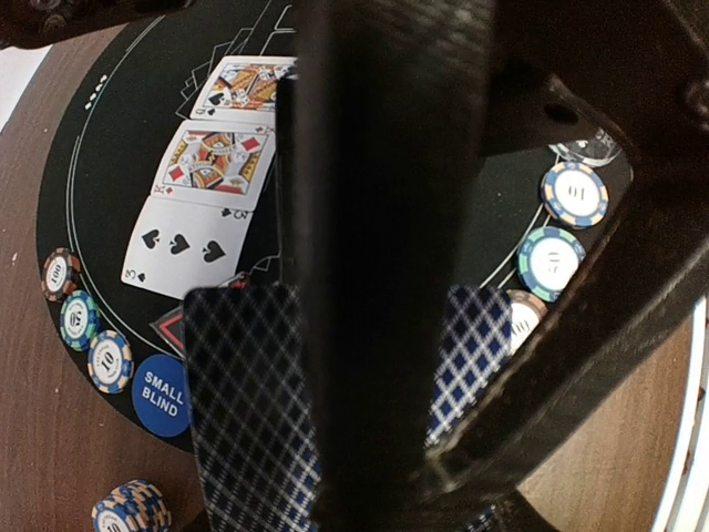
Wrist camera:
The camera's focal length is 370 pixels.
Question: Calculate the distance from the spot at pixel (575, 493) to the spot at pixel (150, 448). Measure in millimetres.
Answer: Somewhere around 248 mm.

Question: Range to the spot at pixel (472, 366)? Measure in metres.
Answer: I'd say 0.061 m.

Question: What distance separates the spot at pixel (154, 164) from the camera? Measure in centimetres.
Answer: It's 22.9 cm away.

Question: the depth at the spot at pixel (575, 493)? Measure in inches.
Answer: Roughly 6.1 in from the viewpoint.

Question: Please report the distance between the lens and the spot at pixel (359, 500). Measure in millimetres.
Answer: 34 mm or so.

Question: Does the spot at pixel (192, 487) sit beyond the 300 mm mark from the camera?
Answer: no

